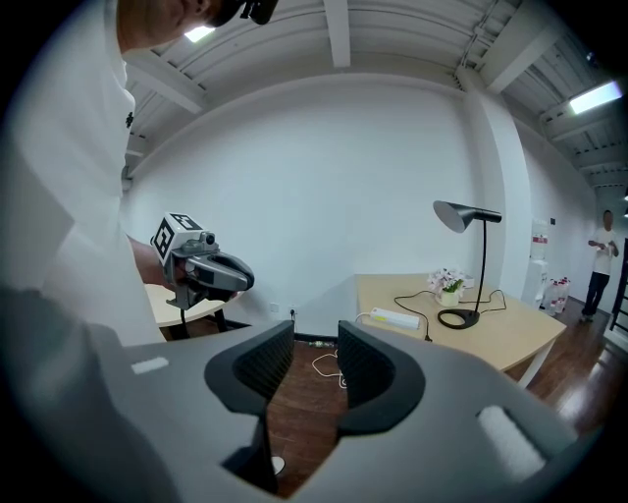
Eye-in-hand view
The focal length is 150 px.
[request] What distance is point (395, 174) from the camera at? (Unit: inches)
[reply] 38.0
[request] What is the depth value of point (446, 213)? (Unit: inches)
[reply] 16.4
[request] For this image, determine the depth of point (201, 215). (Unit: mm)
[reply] 1350
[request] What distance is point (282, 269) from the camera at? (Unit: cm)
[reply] 128.4
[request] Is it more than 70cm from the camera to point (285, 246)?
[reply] yep
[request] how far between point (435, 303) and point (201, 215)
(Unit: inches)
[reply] 82.0
